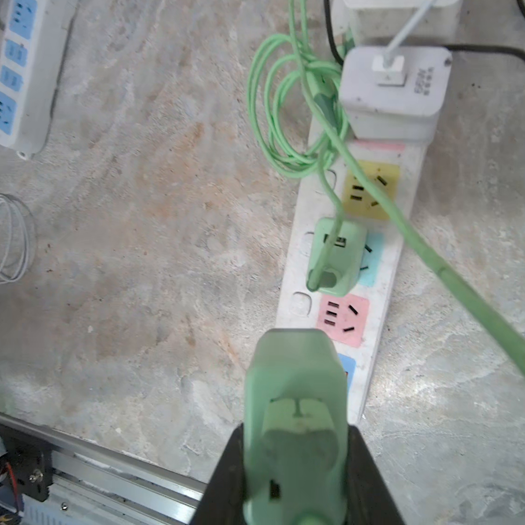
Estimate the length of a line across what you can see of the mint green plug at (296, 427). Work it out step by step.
True size ≈ 2.3 cm
Edge pixels: (244, 427), (347, 427)
Size in the image = 347 − 244 = 103 px
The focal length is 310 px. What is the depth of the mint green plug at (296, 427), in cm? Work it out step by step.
Distance from the camera = focal length × true size / size in the image = 310 × 2.3 / 103 = 6.9 cm
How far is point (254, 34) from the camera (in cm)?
26.4
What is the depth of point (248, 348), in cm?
29.1
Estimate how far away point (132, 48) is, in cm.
30.8
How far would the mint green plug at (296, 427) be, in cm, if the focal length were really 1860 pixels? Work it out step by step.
Distance from the camera = focal length × true size / size in the image = 1860 × 2.3 / 103 = 41.5 cm
